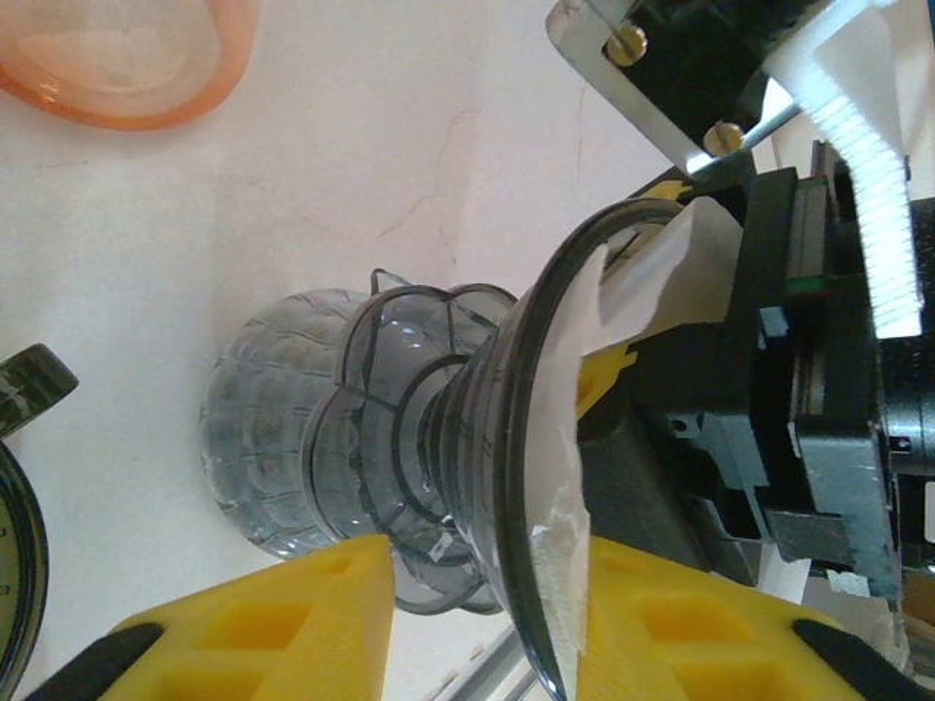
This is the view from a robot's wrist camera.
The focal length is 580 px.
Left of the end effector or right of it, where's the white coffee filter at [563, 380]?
right
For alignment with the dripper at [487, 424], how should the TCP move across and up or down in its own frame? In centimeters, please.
right by 0.1 centimeters and up by 2.1 centimeters
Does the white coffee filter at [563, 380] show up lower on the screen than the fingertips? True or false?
false
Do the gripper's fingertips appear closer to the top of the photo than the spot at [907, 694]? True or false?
true
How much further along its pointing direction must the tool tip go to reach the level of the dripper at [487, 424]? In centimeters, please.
approx. 1.0 centimeters
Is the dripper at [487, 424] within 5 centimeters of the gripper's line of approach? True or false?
true
